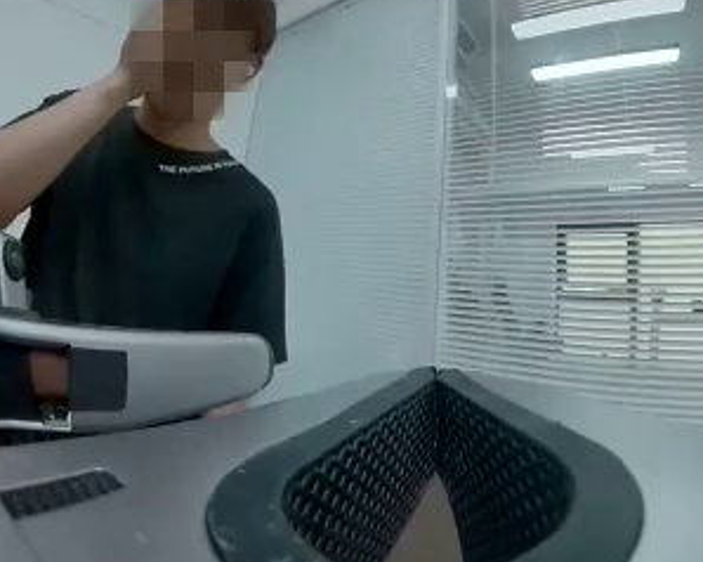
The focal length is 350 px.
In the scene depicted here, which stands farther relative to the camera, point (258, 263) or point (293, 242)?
point (293, 242)

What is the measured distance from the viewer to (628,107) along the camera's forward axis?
0.616 meters

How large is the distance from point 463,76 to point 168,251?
93.1 cm

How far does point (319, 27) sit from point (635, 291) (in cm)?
159.2

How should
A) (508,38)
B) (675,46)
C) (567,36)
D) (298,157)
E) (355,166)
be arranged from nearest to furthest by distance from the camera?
(675,46) → (567,36) → (508,38) → (355,166) → (298,157)

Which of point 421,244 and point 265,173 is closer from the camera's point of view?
point 421,244

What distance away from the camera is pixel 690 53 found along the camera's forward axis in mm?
487

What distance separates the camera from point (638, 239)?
0.638 metres

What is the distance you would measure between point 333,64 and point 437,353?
1.155 m

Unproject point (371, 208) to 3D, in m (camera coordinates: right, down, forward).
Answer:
(0.062, -0.233, 1.156)

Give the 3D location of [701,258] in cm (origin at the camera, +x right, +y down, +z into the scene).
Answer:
(73.9, -0.4, 54.3)

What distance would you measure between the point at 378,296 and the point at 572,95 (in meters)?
0.821

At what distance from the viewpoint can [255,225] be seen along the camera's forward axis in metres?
0.545

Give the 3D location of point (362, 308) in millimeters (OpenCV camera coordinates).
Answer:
(33, 89, 1186)

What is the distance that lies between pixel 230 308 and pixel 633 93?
97.9cm

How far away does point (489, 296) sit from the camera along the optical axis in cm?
89.8

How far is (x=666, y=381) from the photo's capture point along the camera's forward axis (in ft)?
1.992

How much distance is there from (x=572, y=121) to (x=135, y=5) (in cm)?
194.8

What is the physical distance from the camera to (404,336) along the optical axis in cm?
108.3

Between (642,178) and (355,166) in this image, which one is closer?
(642,178)

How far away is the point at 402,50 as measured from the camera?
3.512ft

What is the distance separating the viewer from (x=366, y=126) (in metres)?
1.171

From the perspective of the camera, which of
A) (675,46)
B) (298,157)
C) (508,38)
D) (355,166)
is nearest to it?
(675,46)
